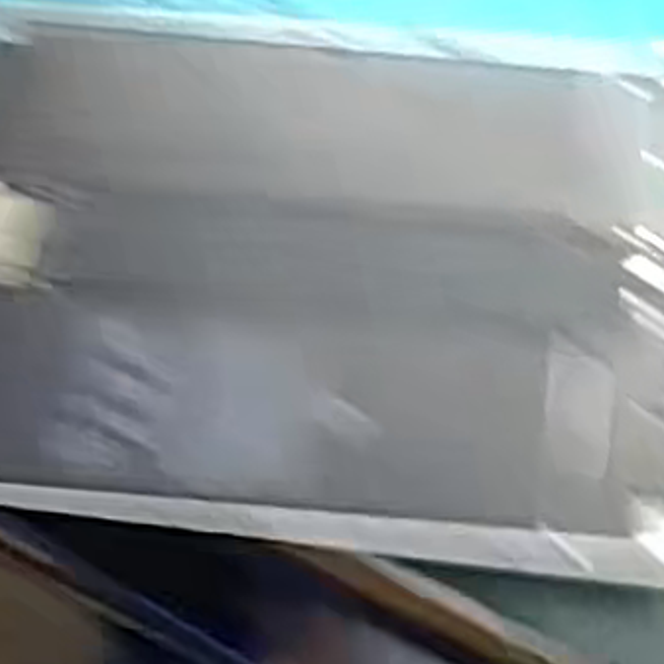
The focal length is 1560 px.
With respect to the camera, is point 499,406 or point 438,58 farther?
point 438,58

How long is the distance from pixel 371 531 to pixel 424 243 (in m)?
0.093

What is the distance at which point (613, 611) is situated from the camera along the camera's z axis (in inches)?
14.57

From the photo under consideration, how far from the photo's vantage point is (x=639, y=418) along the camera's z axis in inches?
15.45

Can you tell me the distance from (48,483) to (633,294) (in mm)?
161

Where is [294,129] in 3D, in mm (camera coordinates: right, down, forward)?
(-11, -59, 466)

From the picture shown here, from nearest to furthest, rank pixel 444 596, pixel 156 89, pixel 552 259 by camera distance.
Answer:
pixel 444 596 → pixel 552 259 → pixel 156 89

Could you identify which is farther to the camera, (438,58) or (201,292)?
(438,58)

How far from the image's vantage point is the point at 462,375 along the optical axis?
1.346 feet

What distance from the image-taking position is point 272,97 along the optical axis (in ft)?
1.554

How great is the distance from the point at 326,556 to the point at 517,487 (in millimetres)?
51

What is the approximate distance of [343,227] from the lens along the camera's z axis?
0.446 meters

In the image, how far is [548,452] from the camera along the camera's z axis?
39.0cm

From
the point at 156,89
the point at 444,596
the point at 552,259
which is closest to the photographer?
the point at 444,596

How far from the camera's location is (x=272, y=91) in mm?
475

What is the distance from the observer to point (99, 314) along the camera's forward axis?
0.433 meters

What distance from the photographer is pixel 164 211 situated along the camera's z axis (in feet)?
1.468

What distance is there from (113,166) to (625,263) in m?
0.148

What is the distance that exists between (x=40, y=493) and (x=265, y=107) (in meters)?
0.143

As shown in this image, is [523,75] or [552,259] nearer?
[552,259]

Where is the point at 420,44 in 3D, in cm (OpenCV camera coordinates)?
(2.7, -8.7, 47.9)

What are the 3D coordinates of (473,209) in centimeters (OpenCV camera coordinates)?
(4.0, -3.4, 44.4)
